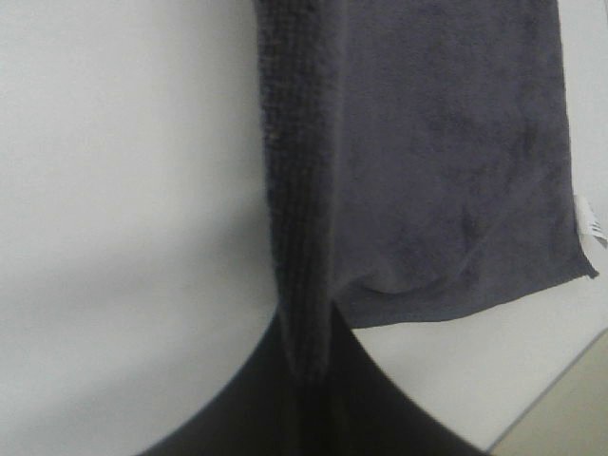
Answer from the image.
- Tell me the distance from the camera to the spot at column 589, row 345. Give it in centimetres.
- About 31.5 centimeters from the camera.
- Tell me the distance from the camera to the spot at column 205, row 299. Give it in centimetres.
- About 18.8 centimeters from the camera.
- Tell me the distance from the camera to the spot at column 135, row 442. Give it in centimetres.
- About 17.7 centimeters from the camera.
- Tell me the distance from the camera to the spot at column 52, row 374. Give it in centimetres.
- About 16.4 centimeters from the camera.
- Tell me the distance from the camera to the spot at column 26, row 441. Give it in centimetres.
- About 16.0 centimeters from the camera.
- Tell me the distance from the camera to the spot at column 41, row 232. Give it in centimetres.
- About 15.8 centimeters from the camera.
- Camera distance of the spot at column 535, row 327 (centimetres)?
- It's 28.9 centimeters away.
